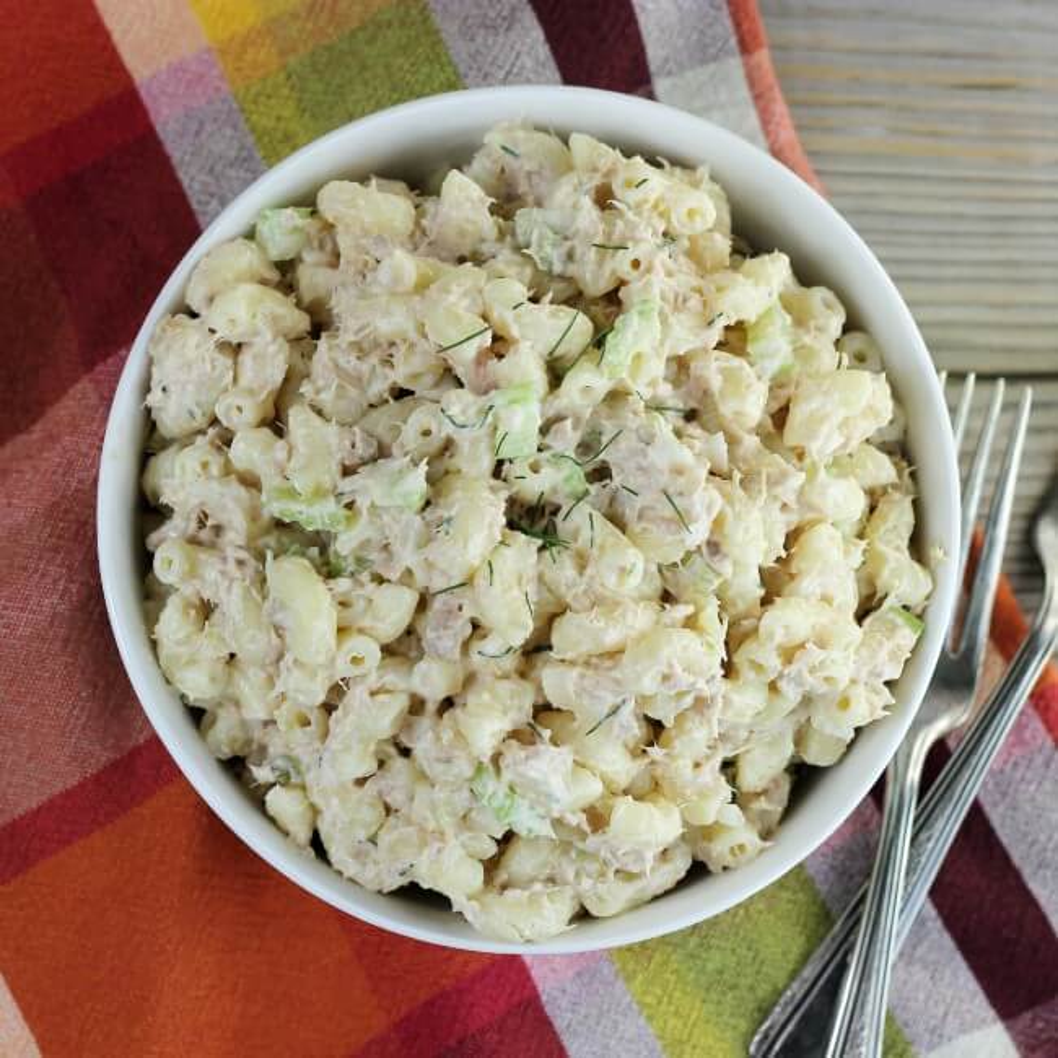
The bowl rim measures 6.2 inches across.
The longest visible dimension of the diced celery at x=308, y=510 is 0.6 inches.
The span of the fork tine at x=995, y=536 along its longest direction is 2.3 inches.
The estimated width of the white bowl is 6.3 inches.
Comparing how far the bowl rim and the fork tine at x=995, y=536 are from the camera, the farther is the fork tine.
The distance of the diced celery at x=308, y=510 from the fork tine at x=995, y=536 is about 6.1 inches.
